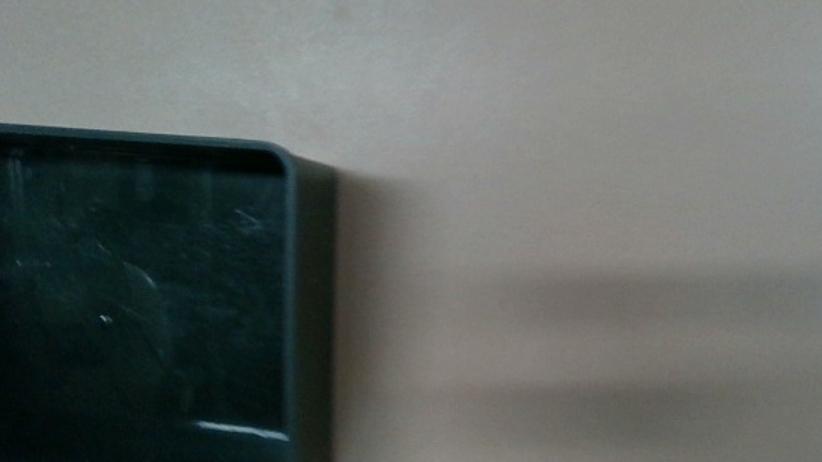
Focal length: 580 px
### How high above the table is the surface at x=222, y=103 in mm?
It's 0 millimetres up.

